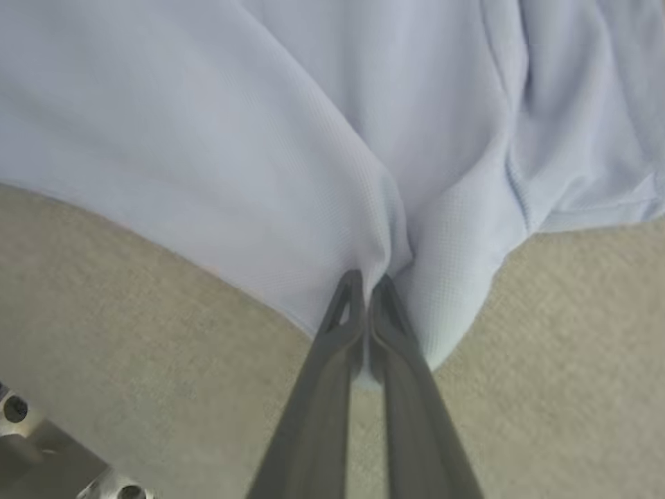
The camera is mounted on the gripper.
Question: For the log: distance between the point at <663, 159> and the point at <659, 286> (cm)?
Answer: 4.9 cm

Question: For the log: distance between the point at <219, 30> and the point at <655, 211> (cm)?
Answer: 16.4 cm

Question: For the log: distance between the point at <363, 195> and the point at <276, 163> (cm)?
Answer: 3.2 cm

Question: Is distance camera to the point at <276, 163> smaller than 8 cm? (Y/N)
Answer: N

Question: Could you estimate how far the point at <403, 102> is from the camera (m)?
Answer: 0.117 m

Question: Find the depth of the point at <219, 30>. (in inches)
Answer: 4.6 in

